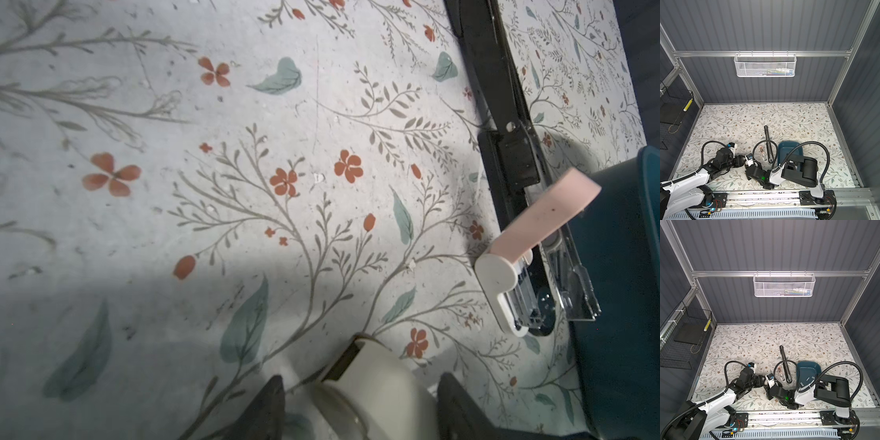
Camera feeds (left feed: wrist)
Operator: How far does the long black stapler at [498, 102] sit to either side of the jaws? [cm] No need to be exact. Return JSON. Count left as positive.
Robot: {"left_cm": -10}
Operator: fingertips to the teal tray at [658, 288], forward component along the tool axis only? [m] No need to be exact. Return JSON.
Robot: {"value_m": 0.09}
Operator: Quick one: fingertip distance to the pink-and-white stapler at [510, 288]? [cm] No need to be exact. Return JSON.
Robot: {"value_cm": 12}
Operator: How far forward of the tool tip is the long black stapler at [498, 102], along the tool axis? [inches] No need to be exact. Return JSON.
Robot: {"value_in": 6}
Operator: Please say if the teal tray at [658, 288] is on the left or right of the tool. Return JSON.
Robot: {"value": "right"}
